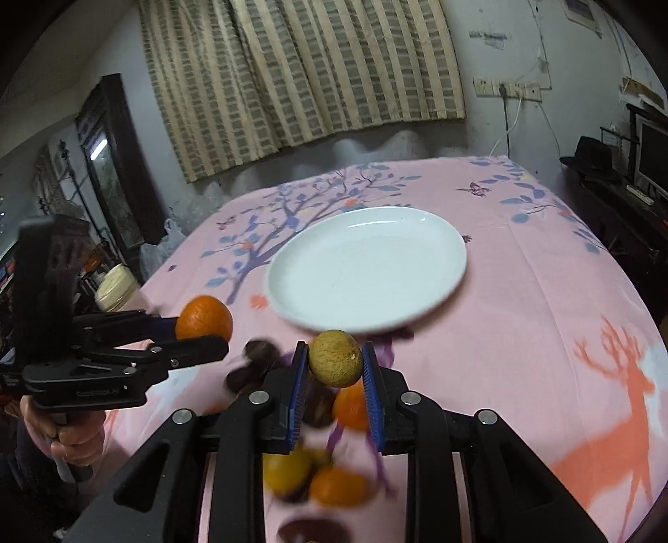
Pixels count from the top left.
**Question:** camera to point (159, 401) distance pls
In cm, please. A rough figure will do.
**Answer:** About 24 centimeters.

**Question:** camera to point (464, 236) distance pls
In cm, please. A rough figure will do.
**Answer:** About 33 centimeters.

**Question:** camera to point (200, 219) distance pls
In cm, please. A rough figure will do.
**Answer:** About 116 centimeters.

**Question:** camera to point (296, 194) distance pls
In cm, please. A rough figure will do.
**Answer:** About 64 centimeters.

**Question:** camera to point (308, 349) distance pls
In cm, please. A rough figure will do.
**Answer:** About 11 centimeters.

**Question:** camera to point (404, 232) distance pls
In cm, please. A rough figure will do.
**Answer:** About 37 centimeters.

